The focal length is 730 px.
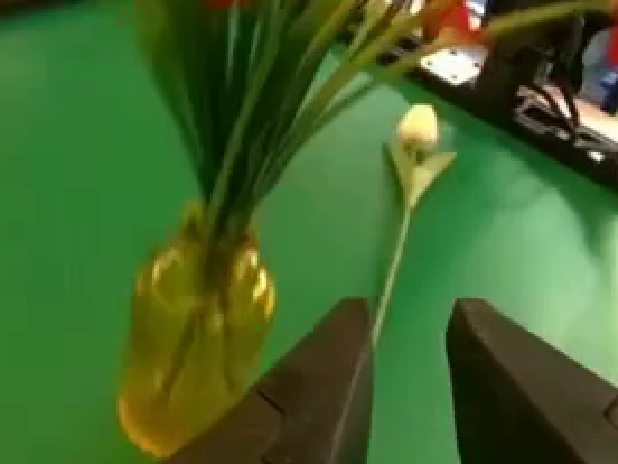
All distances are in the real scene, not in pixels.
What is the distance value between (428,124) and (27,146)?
33.7cm

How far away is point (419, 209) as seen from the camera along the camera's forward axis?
591mm

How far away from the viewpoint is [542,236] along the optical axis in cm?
61.0

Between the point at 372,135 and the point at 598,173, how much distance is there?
227 mm

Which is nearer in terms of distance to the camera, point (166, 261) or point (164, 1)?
point (164, 1)

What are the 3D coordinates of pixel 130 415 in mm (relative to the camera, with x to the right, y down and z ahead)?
(-87, 90, 360)

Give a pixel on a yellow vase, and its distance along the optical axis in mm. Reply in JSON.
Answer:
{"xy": [193, 328], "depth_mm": 319}

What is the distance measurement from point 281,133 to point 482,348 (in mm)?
196

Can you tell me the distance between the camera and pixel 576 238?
620 millimetres

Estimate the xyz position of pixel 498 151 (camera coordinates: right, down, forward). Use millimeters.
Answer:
(185, -79, 703)

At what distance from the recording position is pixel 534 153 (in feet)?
2.357

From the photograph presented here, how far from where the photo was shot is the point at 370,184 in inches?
23.63

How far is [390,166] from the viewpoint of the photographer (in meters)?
0.629

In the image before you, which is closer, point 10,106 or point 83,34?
point 10,106

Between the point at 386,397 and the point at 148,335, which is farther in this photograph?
the point at 386,397

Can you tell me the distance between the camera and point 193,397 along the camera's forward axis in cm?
34.2

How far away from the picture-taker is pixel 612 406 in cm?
7.2

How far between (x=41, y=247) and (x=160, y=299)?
168 millimetres
